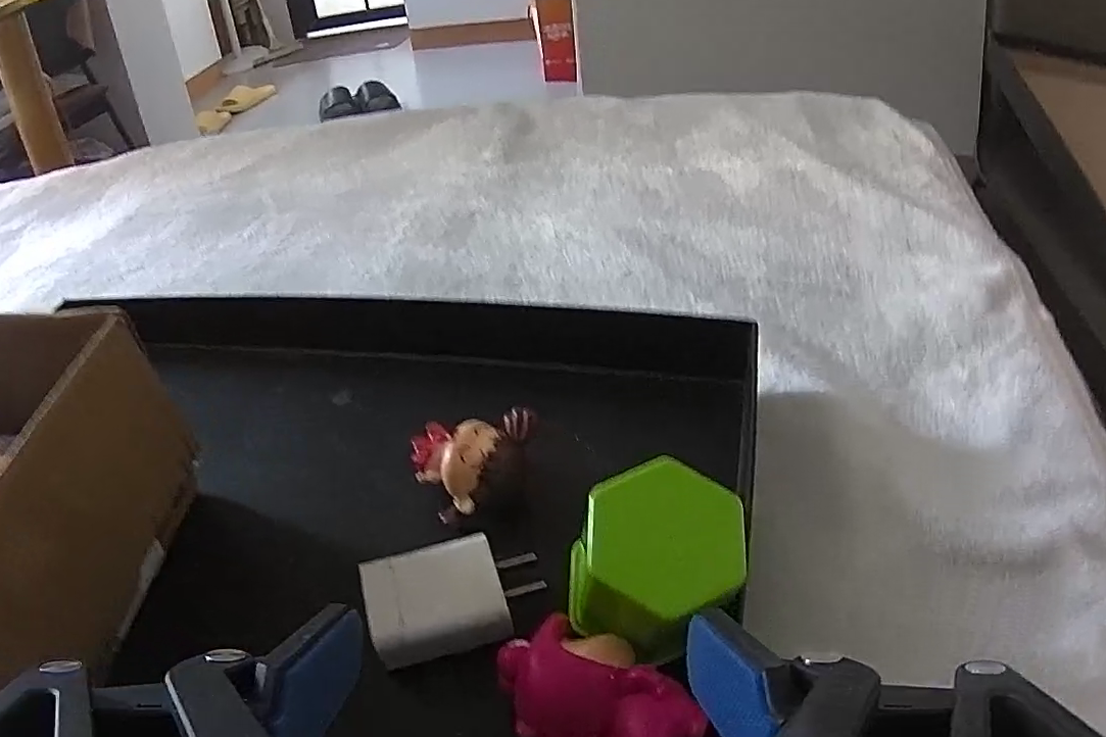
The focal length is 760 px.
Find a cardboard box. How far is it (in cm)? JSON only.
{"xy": [557, 52], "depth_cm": 191.8}
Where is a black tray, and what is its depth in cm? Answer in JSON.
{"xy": [307, 402], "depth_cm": 34.0}
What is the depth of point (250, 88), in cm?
228.1
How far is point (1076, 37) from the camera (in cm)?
48.2
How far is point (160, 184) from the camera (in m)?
0.635
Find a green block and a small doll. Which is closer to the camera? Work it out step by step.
Green block: pixel (659, 554), depth ≈ 20.2 cm
Small doll: pixel (478, 461), depth ≈ 26.5 cm
Comparison: 20.2 < 26.5
Answer: green block
